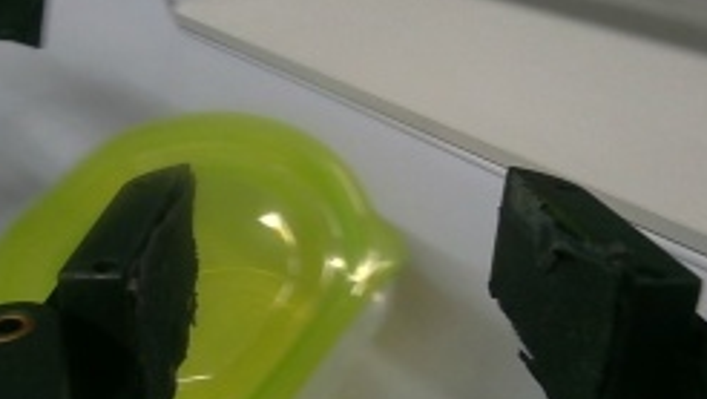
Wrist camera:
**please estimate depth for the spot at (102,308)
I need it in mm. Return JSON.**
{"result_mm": 69}

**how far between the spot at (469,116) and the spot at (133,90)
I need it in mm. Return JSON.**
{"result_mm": 168}

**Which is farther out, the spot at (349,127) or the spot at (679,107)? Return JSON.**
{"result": "spot at (349,127)"}

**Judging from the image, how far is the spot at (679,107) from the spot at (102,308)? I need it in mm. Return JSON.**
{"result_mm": 221}

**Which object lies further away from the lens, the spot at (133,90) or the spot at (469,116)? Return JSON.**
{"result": "spot at (133,90)"}

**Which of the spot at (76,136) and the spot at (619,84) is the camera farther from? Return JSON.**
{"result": "spot at (76,136)"}

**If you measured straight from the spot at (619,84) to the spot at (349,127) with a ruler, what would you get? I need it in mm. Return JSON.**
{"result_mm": 104}

